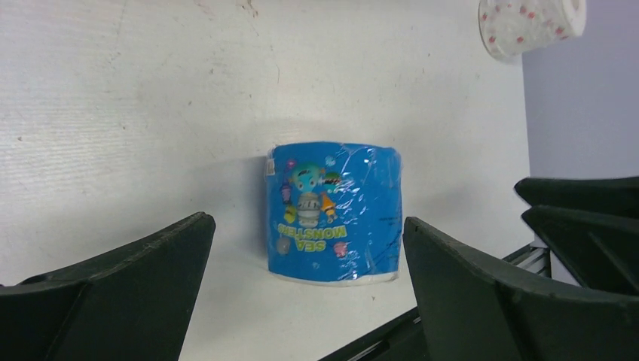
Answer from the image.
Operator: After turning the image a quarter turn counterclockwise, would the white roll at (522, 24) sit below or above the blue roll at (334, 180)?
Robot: above
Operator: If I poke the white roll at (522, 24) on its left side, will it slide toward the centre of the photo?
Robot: no
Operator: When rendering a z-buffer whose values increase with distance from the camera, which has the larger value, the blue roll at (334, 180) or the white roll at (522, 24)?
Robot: the white roll
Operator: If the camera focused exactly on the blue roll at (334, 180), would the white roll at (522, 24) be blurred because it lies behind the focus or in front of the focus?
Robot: behind the focus
